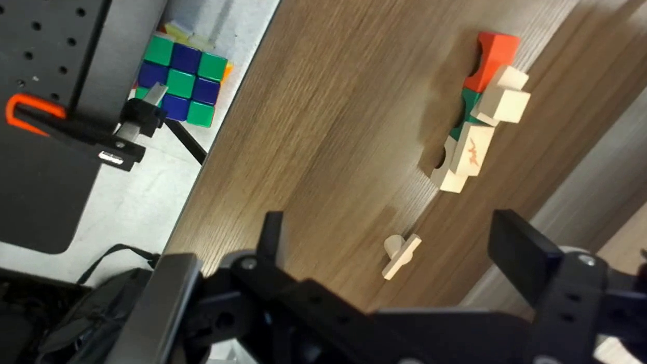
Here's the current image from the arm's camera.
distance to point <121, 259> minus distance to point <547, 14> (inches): 37
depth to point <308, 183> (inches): 18
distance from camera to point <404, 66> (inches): 16
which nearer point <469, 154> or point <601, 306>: point <601, 306>
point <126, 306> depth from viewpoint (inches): 48
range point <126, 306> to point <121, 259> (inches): 8
